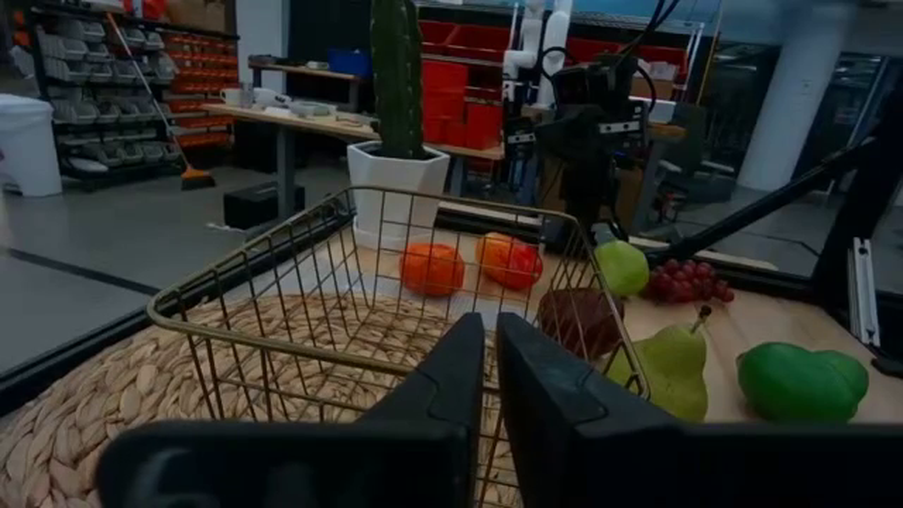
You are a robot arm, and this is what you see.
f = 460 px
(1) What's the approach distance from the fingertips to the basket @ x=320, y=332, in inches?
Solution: 10.9
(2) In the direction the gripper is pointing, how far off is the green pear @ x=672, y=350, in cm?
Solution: 20.1
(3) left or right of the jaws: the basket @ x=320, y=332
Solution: left
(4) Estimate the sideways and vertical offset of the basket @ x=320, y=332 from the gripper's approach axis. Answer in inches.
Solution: left: 5.3 and down: 6.1
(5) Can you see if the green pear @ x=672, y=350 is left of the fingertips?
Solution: no
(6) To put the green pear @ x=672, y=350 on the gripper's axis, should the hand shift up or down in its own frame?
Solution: down
